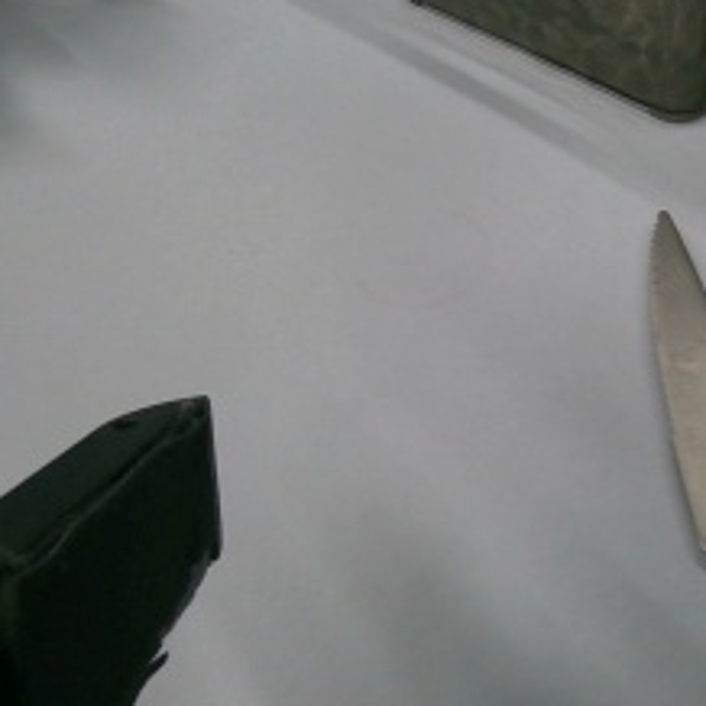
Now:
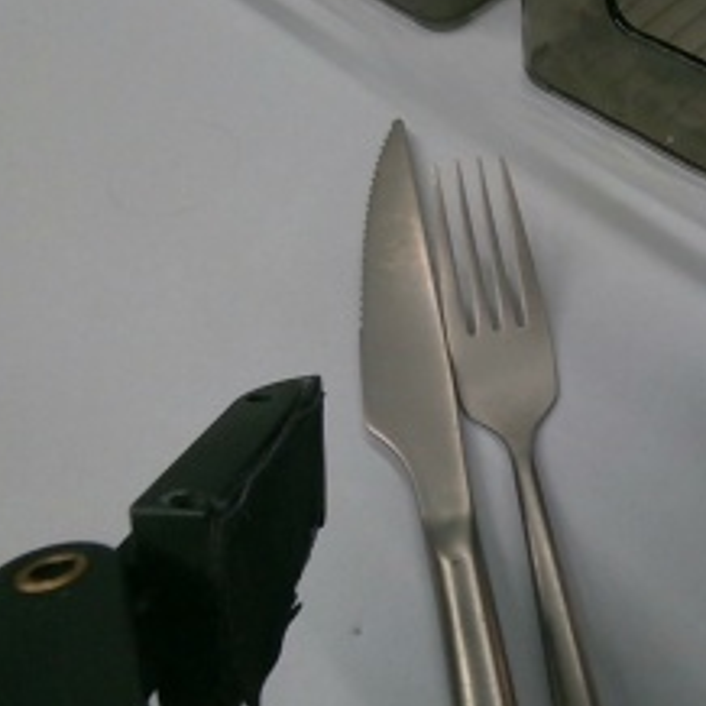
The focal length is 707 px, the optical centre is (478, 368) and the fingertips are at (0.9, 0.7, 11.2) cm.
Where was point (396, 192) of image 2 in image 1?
[680, 288]
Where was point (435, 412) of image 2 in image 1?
out of view
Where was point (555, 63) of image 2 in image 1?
out of view
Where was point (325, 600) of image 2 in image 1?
out of view
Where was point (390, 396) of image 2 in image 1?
out of view
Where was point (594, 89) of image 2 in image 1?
out of view
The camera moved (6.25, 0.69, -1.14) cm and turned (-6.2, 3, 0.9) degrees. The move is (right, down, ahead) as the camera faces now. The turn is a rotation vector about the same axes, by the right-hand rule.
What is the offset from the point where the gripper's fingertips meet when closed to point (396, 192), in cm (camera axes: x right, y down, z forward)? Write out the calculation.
Same point in image 1: (680, 288)
Lens distortion: small
With the camera's turn undone = (680, 288) rotated by (6.2, -3, -0.9) degrees = (642, 208)
Parallax in x = 642 - 396 = 246 px
Pixels from centre = 642 - 478 = 164 px
Depth = (focal length · move right - pixels from centre · move ahead) / parallax = (707 · 6.25 - 164 · (-1.14)) / 246 = (4418.75 - (-186.96)) / 246 = 4605.71 / 246 = 18.7 cm
Right of the camera = (x - centre x) · depth / focal length = (396 - 478) · 18.7 / 707 = -2.2 cm
Down from the camera = (y - centre y) · depth / focal length = (192 - 368) · 18.7 / 707 = -4.7 cm
From the fingertips = (right, down, depth) - fingertips = (-2.2, -4.7, 18.7) - (0.9, 0.7, 11.2) = (-3.1, -5.4, 7.5) cm
Would closing now pinch that exact spot? no
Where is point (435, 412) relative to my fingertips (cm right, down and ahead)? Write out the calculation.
Same point in image 1: out of view, so can't triangulate
Estimated depth ≈ 15.6 cm
Right of the camera = (x - centre x) · depth / focal length = (435 - 478) · 15.6 / 707 = -0.9 cm
Down from the camera = (y - centre y) · depth / focal length = (412 - 368) · 15.6 / 707 = 1.0 cm
From the fingertips = (right, down, depth) - fingertips = (-0.9, 1.0, 15.6) - (0.9, 0.7, 11.2) = (-1.8, 0.3, 4.4) cm
Would closing now pinch that exact spot? no
